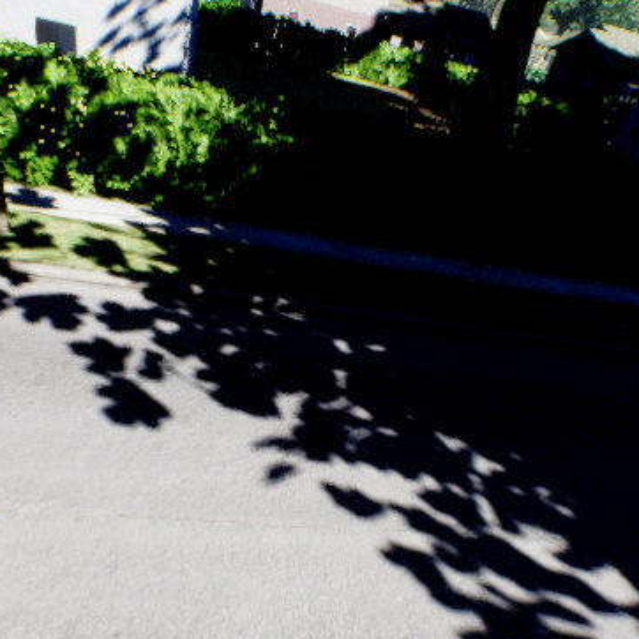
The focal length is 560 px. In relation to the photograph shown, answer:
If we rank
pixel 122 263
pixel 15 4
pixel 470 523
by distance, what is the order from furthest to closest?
pixel 15 4
pixel 122 263
pixel 470 523

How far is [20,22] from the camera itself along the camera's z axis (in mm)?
12191

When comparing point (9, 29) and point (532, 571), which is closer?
point (532, 571)

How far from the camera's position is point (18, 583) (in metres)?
3.95

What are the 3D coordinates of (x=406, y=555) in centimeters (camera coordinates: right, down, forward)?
(82, 223, 512)

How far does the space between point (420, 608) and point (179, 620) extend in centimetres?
206

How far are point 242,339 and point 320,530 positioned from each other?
3389mm

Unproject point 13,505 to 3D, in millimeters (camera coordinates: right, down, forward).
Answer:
(-2632, 1602, 4545)

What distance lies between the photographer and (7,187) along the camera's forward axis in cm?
1032

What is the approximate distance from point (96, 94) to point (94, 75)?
11.6 inches

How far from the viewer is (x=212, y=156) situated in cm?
1096

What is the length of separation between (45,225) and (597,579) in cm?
919

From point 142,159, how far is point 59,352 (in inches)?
208

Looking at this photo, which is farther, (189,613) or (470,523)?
(470,523)

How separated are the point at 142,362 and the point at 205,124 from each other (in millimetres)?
5505

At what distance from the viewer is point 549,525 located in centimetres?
597

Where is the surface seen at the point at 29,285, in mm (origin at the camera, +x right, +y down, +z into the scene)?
(-4060, -445, 7794)

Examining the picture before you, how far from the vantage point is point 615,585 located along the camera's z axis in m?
5.42

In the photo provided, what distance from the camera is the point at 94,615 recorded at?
12.7ft

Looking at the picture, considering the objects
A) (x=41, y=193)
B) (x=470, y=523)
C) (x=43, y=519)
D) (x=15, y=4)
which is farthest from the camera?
(x=15, y=4)

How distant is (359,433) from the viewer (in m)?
6.60

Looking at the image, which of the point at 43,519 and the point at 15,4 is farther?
the point at 15,4

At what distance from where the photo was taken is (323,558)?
4.85 metres
